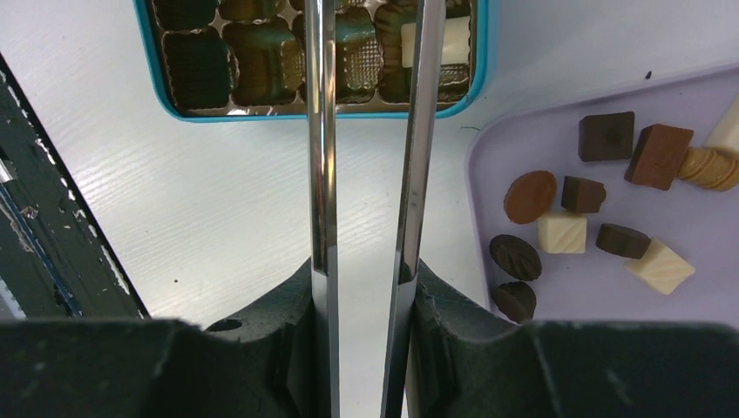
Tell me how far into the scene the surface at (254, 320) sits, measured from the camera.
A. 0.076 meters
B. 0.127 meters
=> A
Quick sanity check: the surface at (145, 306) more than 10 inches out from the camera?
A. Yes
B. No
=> A
